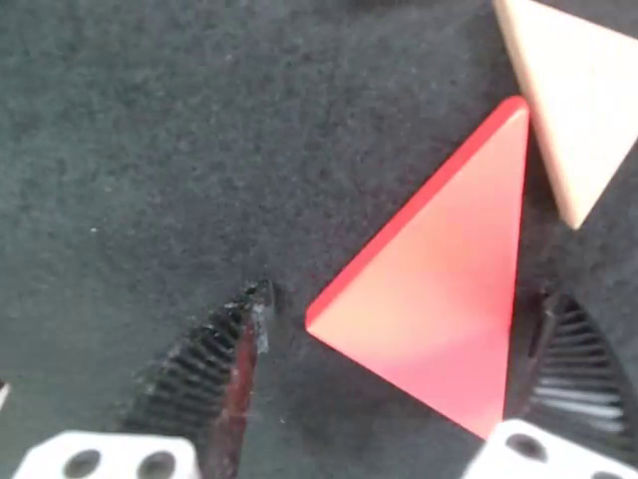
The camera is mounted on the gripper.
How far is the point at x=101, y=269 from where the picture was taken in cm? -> 11.6
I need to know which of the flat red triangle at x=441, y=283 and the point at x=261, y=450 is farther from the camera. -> point at x=261, y=450
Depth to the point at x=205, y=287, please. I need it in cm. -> 12.0
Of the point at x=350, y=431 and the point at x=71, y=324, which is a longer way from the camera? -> point at x=350, y=431
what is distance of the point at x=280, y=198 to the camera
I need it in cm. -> 10.8
